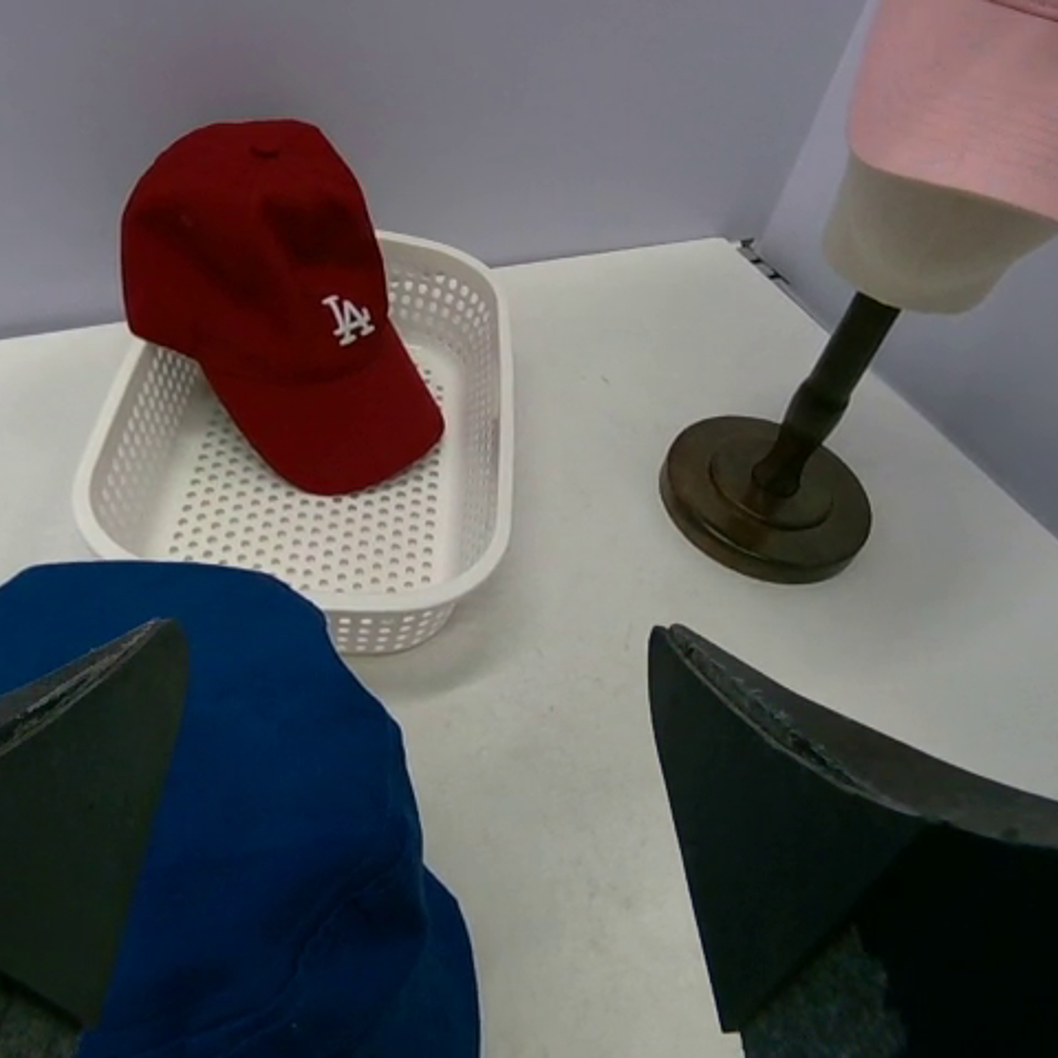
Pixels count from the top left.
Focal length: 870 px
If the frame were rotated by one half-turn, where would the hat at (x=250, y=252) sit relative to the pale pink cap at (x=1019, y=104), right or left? right
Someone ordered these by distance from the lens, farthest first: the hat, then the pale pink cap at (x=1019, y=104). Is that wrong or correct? correct
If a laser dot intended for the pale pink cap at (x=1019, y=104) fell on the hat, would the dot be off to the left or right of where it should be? left
